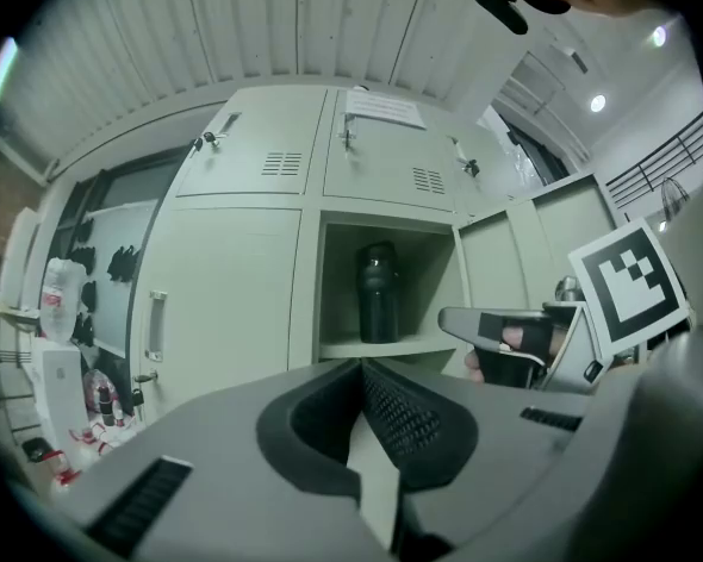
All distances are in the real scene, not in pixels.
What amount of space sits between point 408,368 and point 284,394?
0.066 metres

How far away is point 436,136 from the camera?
37.8 centimetres

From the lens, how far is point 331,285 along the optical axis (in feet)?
1.566

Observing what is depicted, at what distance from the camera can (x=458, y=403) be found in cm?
5.7

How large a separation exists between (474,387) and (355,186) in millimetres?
330

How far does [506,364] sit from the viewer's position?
12.6 cm

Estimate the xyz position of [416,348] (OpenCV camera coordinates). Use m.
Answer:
(0.114, 0.121, 0.300)

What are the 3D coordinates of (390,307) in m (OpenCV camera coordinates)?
(0.074, 0.052, 0.341)

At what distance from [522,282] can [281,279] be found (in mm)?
360

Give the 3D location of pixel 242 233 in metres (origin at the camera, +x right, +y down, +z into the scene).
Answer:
(-0.174, -0.073, 0.259)

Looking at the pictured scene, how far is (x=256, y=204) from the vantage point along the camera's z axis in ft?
0.893

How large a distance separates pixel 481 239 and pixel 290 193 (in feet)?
1.147

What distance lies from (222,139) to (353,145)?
0.305 m

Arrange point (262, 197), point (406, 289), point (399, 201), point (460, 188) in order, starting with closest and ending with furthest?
1. point (262, 197)
2. point (399, 201)
3. point (460, 188)
4. point (406, 289)

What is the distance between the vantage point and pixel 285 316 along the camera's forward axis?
0.796 feet

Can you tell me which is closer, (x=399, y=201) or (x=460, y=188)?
(x=399, y=201)

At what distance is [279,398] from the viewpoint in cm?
6.4

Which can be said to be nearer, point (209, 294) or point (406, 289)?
point (209, 294)

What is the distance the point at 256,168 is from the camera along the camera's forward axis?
0.287m

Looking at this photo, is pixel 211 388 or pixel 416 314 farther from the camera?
pixel 416 314

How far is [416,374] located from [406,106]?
2.209ft

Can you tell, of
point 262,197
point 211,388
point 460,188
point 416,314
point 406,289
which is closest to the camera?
point 211,388

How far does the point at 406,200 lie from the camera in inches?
12.24
